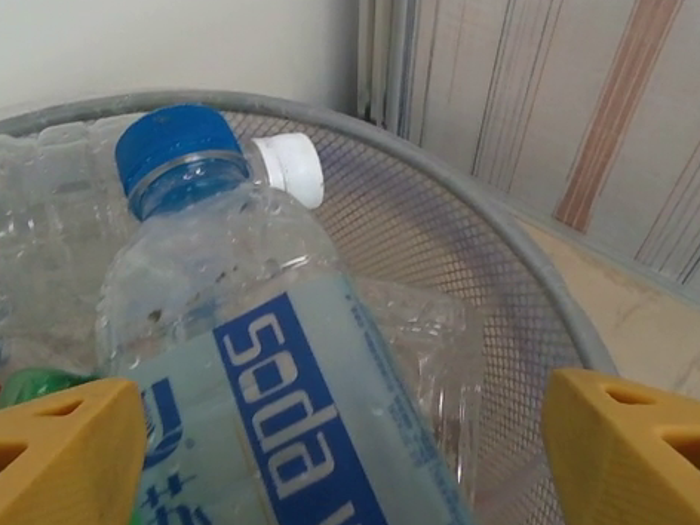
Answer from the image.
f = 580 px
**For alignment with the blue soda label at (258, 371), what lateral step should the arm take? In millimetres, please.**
Left: 14 millimetres

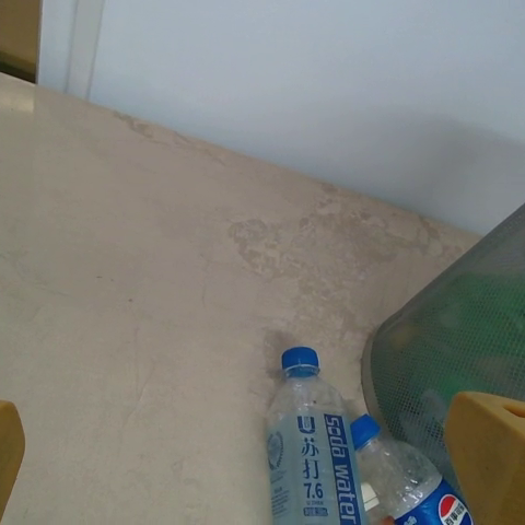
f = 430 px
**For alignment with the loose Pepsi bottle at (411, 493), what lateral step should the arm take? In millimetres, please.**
Right: 142 millimetres

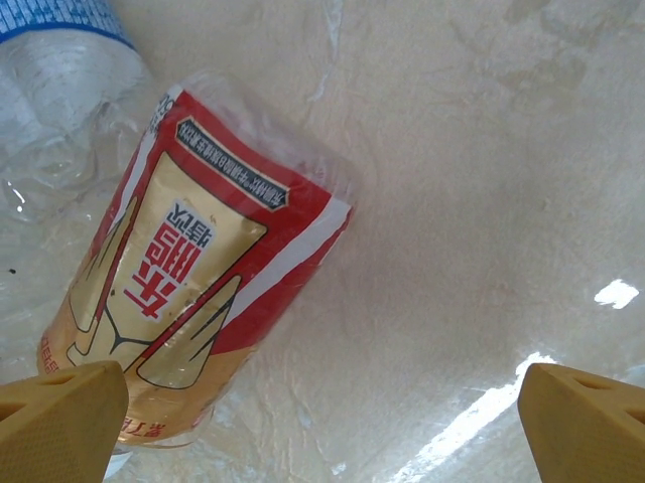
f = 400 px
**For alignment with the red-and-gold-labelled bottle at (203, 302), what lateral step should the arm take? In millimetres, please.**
Left: 29 millimetres

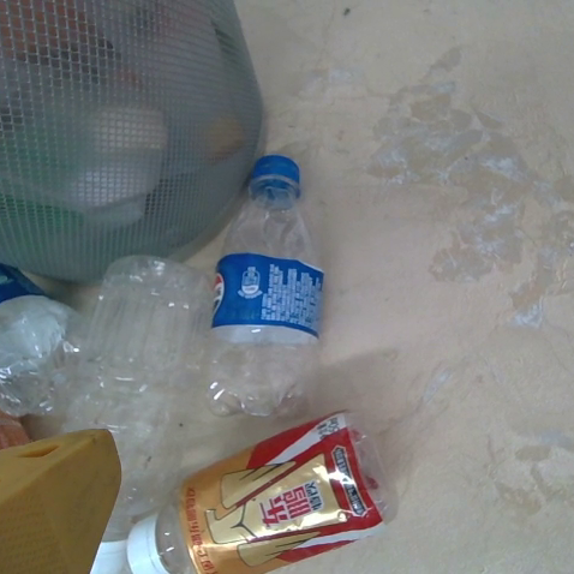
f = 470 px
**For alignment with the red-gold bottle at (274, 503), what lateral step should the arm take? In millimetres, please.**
Left: 36 millimetres

